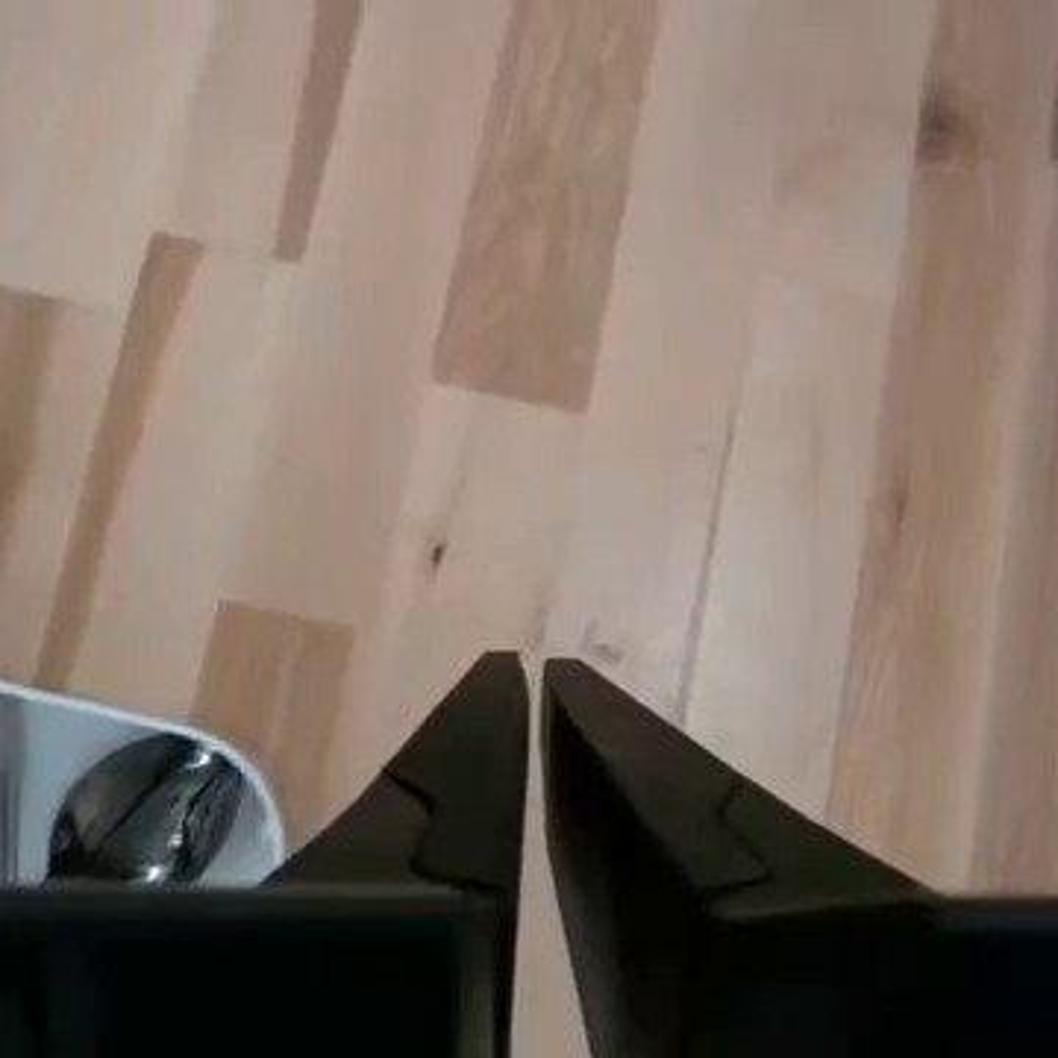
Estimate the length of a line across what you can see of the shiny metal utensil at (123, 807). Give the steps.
Real span ≈ 4.4 cm
Opposite edges: (62, 803), (232, 815)
Span in the image = sqrt((232 - 62)^2 + (815 - 803)^2) = 170 px
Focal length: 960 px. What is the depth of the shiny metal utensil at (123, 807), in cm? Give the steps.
Distance from the camera = focal length * real span / span in the image = 960 * 4.4 / 170 = 24.8 cm
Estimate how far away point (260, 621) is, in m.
0.26
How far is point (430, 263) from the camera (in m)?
0.28
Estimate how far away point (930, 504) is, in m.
0.28
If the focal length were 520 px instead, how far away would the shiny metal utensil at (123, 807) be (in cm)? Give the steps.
Distance from the camera = focal length * real span / span in the image = 520 * 4.4 / 170 = 13.5 cm
